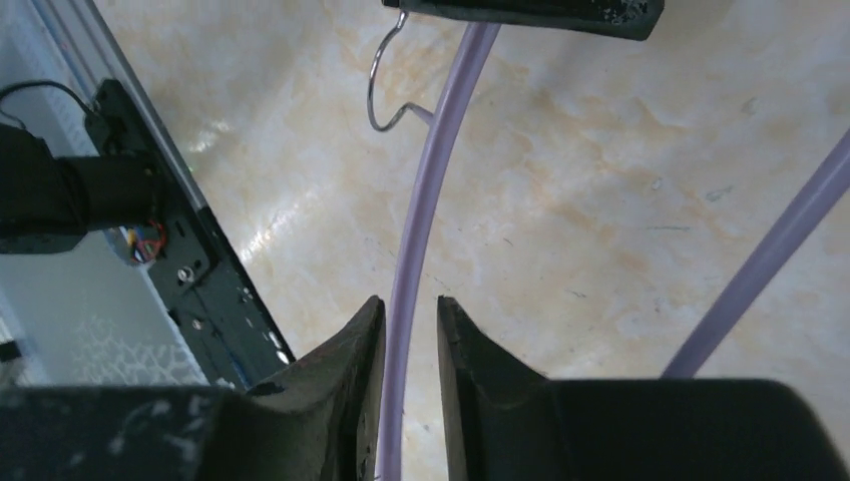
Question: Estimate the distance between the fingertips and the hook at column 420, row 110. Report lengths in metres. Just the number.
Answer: 0.145

